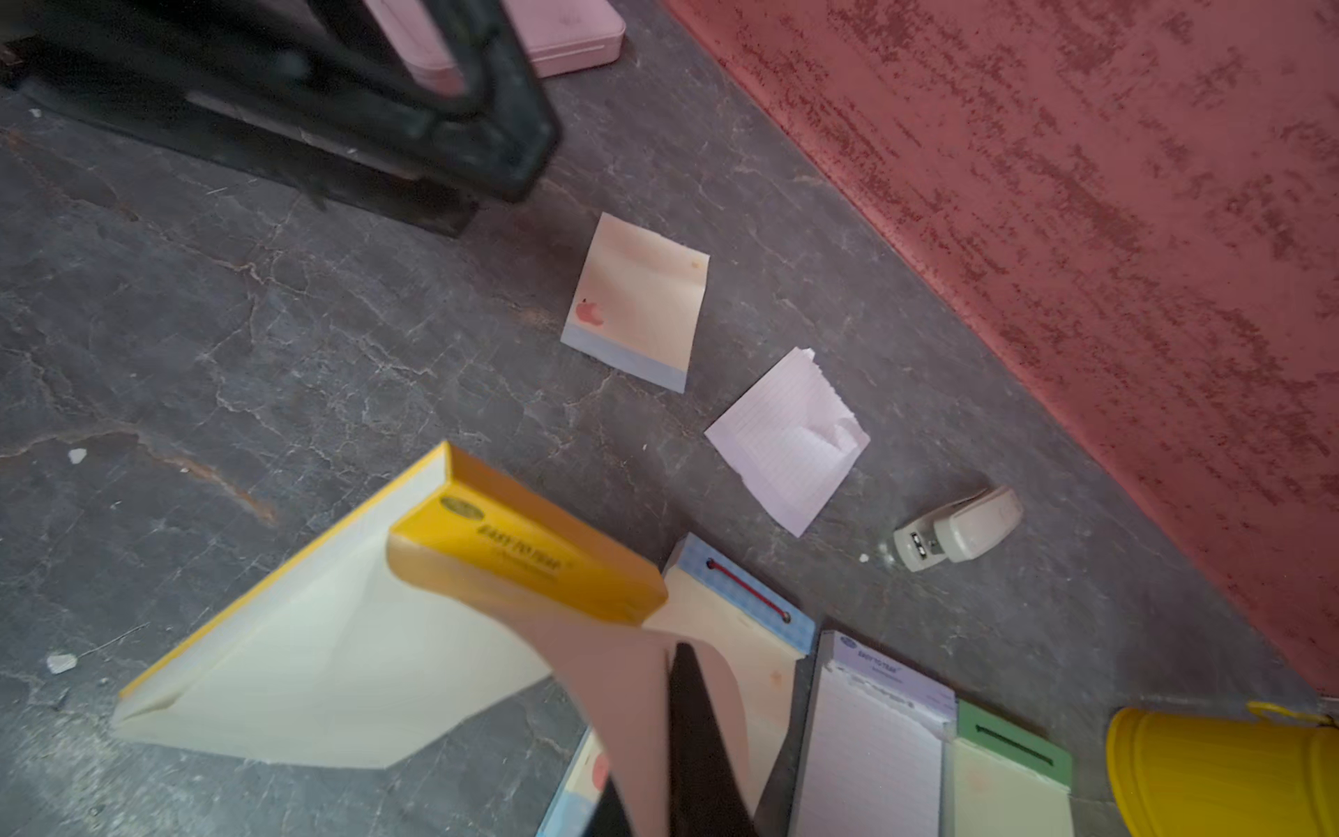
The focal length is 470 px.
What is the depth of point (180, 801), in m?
0.178
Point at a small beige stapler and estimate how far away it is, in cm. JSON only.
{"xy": [959, 530], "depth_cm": 30.5}
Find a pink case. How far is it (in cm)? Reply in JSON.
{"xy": [569, 33], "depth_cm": 38.2}
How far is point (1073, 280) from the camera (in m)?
0.421
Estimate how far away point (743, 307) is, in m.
0.377
